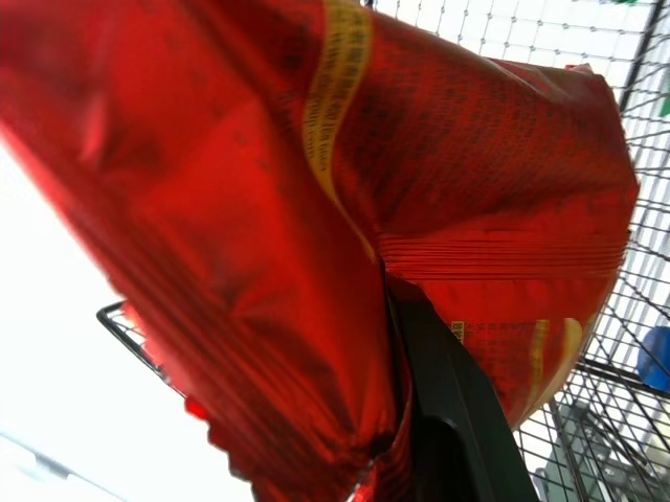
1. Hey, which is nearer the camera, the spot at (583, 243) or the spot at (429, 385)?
The spot at (429, 385).
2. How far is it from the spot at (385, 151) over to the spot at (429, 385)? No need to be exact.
5 centimeters.
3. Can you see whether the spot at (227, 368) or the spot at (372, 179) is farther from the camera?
The spot at (372, 179).
